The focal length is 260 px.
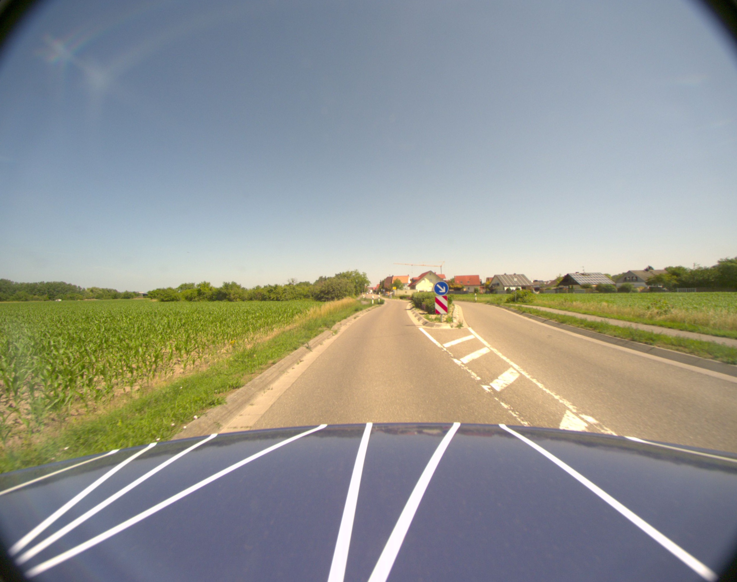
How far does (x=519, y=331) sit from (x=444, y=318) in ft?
11.8

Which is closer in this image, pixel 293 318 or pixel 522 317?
pixel 522 317

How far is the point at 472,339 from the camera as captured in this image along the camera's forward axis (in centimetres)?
855

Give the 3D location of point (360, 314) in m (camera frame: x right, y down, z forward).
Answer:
(-0.68, 1.52, 18.82)

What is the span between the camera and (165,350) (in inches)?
348

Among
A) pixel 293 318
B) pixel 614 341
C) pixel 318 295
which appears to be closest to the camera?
pixel 614 341

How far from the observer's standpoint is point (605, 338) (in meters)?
7.76

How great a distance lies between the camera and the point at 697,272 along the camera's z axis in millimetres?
73849

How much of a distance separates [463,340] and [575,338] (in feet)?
12.8

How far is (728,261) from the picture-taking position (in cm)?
7235

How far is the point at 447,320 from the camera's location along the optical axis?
12.8m

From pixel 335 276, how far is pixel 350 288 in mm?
7867

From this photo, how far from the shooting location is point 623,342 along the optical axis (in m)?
7.05

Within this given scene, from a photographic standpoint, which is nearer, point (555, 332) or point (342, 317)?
point (555, 332)

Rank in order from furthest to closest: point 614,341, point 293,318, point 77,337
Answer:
1. point 293,318
2. point 77,337
3. point 614,341

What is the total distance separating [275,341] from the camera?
940 centimetres

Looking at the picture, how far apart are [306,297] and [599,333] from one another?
71.4 metres

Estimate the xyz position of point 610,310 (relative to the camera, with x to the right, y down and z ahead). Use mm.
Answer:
(14399, 1013, 15469)

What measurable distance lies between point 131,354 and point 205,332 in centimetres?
409

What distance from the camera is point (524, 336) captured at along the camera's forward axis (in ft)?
29.7

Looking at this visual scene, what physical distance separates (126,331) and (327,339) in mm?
11333

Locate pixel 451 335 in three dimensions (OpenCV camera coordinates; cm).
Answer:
(293, 149, 922)
